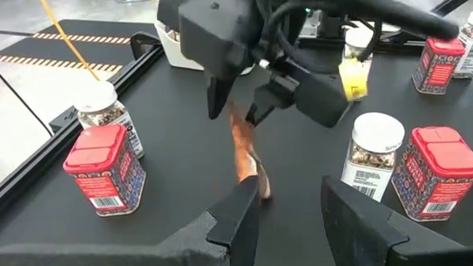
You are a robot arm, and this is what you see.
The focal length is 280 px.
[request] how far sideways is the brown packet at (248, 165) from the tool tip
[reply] left by 2.5 cm
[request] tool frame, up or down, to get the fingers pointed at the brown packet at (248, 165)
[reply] down
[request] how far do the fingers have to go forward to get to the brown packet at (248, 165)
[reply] 15.8 cm
